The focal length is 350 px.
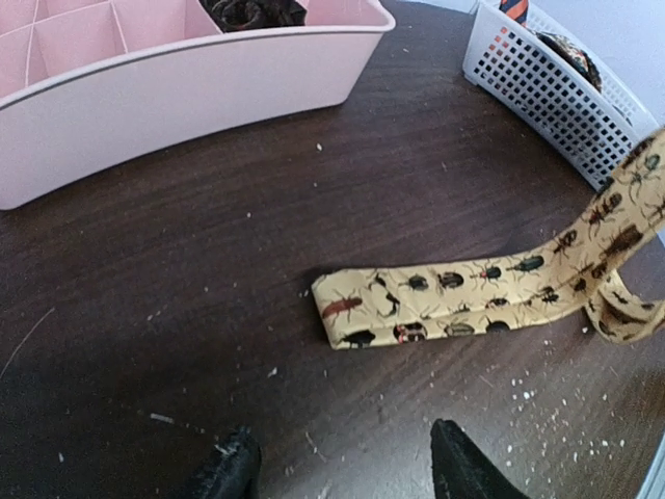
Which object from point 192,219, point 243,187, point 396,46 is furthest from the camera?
point 396,46

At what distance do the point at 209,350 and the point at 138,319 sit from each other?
0.041 metres

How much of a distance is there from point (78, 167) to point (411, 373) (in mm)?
232

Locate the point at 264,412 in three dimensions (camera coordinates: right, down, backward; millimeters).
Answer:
(-38, 75, -158)

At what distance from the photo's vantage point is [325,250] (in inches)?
8.24

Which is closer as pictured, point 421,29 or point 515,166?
point 515,166

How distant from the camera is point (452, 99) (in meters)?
0.341

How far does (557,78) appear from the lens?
0.290 metres

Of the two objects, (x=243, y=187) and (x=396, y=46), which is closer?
(x=243, y=187)

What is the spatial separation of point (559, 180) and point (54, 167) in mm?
463

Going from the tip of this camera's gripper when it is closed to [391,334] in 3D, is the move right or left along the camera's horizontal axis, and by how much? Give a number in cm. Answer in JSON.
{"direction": "right", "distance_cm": 2.6}

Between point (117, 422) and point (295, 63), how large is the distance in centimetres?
22.6

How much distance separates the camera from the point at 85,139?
14.9cm

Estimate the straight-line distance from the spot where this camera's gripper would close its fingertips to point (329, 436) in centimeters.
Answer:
7.9

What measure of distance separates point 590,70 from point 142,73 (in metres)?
0.499

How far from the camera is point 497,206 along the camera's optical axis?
28.1 centimetres

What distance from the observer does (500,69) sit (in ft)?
1.088

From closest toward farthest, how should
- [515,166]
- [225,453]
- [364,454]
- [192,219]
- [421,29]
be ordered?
[225,453]
[364,454]
[192,219]
[515,166]
[421,29]

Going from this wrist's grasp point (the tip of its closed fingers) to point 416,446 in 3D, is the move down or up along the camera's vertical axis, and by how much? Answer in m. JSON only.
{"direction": "down", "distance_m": 0.051}

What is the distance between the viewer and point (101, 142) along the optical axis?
0.160 m

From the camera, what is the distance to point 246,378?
0.535ft

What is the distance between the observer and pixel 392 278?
20.4 cm

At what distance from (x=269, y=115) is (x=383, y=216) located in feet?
0.359

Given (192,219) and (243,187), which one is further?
(243,187)

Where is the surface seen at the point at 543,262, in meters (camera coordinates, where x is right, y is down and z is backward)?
(0.156, 0.002, -0.240)

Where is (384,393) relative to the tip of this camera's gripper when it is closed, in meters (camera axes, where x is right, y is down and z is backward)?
(0.022, 0.021, -0.088)

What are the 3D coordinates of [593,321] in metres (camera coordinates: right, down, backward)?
(0.226, 0.056, -0.255)
